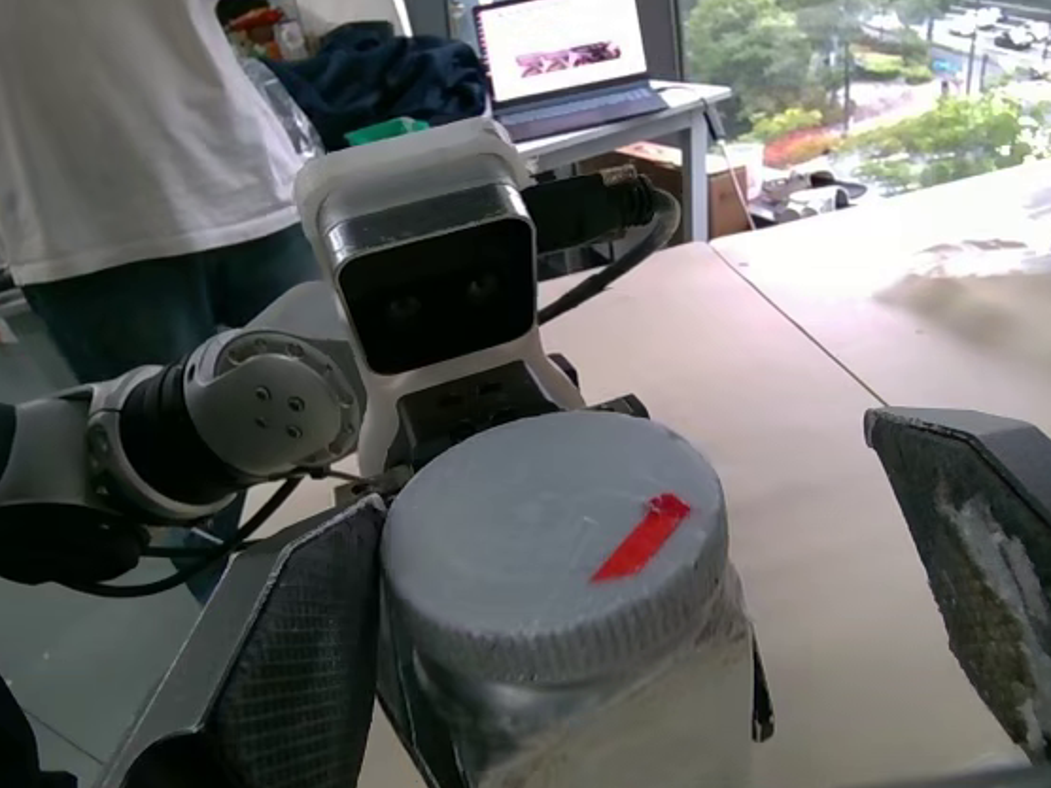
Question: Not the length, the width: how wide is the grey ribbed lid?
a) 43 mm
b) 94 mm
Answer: a

